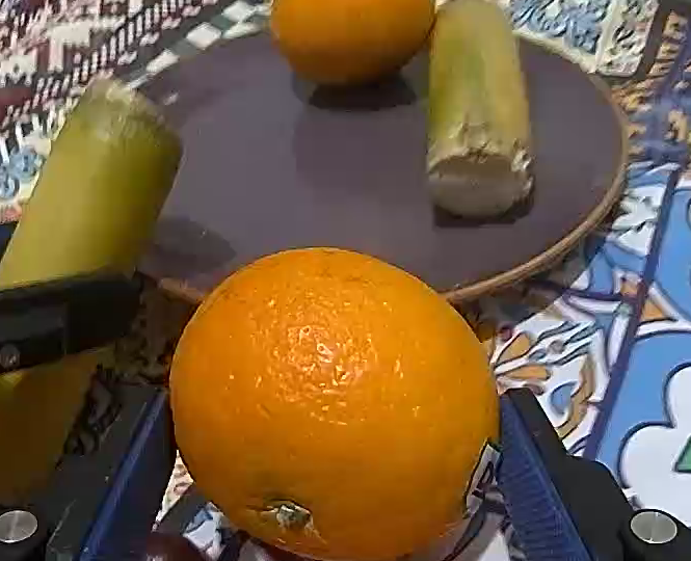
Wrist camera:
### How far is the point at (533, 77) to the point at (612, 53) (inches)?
2.5

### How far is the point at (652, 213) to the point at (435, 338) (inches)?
4.3

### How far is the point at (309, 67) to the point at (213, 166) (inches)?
2.2

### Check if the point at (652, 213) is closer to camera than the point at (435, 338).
Nope.

